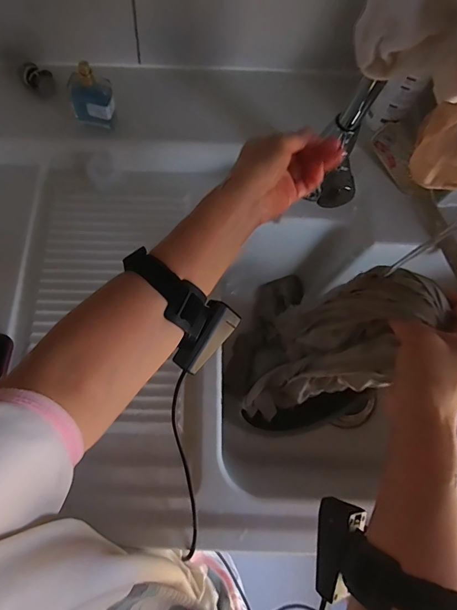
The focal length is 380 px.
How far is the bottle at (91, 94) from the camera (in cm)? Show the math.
Edges: (84, 60), (95, 125)
Real size ≈ 8.8 cm
Size in the image = √((95 − 84)² + (125 − 60)²) = 66 px
Distance = focal length × real size / size in the image = 380 × 8.8 / 66 = 50.7 cm
